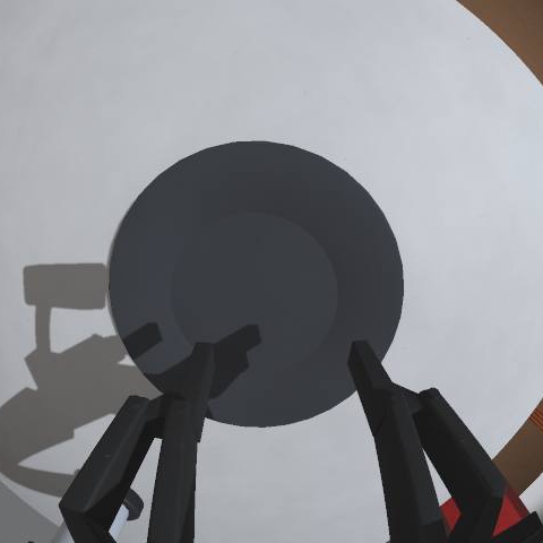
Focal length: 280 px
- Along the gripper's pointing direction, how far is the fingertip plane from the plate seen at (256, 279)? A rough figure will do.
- 6 centimetres
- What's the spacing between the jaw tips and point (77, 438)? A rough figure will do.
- 28 centimetres
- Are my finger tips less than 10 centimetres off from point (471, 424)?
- no
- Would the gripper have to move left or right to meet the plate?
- left
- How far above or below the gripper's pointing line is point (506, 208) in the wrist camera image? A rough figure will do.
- up: 6 centimetres
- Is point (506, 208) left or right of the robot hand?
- right
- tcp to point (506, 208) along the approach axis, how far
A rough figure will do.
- 7 centimetres
